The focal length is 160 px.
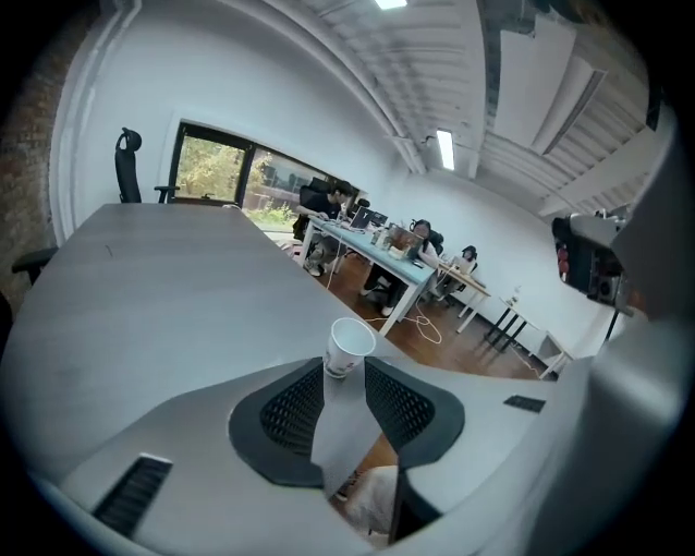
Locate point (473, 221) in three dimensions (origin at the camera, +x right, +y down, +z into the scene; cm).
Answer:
(285.3, -125.5, 308.1)

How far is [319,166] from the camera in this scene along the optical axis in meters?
2.35

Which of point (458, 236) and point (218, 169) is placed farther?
point (458, 236)

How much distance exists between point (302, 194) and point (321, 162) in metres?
0.98

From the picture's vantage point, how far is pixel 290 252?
205.6 cm

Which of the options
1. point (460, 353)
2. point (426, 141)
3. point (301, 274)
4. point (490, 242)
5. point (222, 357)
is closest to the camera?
point (222, 357)

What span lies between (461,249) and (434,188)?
63.61 inches

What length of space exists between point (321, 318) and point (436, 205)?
166.17 inches

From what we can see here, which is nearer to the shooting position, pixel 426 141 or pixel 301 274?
pixel 301 274

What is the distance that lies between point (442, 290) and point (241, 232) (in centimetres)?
335.7

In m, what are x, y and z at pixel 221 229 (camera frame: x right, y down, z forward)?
(-0.525, -0.202, 0.566)

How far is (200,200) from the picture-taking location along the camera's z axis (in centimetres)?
143.3

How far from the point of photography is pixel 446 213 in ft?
11.10

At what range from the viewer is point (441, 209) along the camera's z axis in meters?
3.43

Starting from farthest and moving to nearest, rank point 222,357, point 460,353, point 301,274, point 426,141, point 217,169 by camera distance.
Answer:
point 426,141, point 460,353, point 217,169, point 301,274, point 222,357

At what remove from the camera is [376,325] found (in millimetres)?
1702

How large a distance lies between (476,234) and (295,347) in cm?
425.3

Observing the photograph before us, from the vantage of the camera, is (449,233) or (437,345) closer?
(437,345)

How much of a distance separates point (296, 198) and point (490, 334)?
452.1cm

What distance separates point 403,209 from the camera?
153.93 inches

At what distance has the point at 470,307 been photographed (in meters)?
3.34

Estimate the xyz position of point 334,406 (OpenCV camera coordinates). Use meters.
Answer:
(-0.018, 0.200, 0.218)

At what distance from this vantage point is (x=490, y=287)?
9.946 ft
